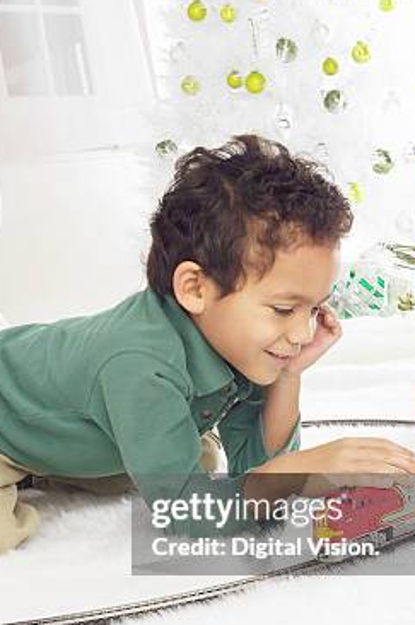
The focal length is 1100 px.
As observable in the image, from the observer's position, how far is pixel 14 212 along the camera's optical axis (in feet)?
11.1

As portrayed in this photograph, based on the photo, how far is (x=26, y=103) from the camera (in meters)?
3.42

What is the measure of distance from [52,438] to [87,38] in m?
2.59

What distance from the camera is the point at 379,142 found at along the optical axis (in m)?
2.63

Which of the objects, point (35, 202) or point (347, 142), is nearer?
point (347, 142)

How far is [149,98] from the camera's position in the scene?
3.65m

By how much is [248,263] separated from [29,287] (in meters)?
2.42

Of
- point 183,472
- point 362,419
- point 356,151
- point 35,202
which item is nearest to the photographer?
point 183,472

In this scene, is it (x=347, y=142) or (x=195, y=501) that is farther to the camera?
(x=347, y=142)

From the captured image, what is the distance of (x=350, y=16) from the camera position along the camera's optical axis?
265 centimetres

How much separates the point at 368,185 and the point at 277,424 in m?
1.47

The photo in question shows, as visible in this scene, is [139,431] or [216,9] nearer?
[139,431]

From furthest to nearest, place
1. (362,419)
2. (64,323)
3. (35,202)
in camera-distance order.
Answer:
(35,202), (362,419), (64,323)

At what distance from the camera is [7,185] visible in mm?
3356

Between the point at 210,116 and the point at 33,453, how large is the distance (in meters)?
1.66

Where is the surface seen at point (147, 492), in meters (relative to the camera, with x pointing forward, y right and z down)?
(1.05, -0.06, 0.17)

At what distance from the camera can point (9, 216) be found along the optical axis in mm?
3378

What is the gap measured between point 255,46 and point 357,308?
0.68 metres

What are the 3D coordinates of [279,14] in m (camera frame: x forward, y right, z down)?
(2.65, 0.17, -0.71)

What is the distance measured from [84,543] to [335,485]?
0.95 ft

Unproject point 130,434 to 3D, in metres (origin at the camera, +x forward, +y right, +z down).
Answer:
(1.04, -0.07, 0.12)

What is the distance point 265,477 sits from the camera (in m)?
1.10

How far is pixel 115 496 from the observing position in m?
1.35
